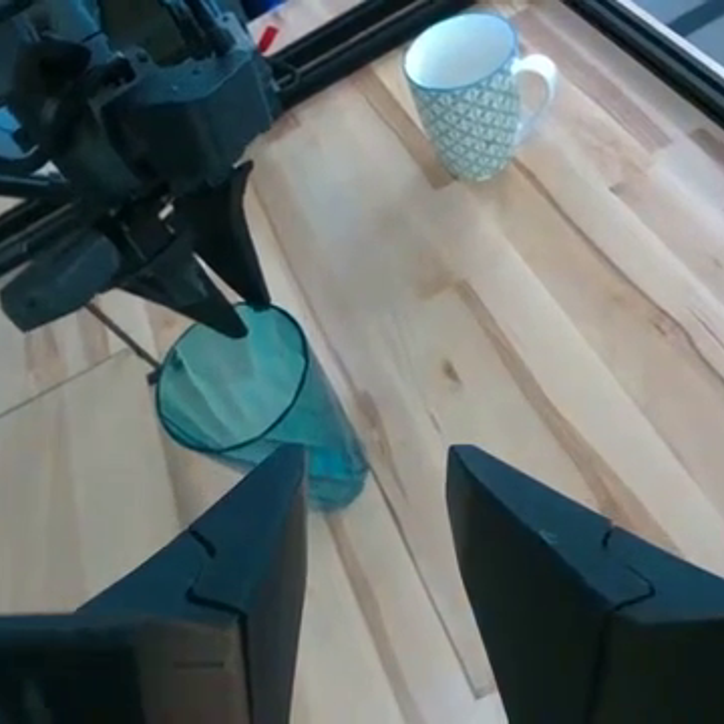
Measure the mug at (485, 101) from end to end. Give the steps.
Real span ~ 11.6 cm
Edges: (420, 36), (522, 138)
Span in pixels = sqrt((522 - 420)**2 + (138 - 36)**2) = 144 px
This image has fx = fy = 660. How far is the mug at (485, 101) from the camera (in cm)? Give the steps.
Depth = focal length * real span / span in pixels = 660 * 11.6 / 144 = 53.2 cm
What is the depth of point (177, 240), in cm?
30.7
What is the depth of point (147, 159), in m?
0.291
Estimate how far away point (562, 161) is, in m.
0.542
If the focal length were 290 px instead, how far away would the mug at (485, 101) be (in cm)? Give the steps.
Depth = focal length * real span / span in pixels = 290 * 11.6 / 144 = 23.4 cm
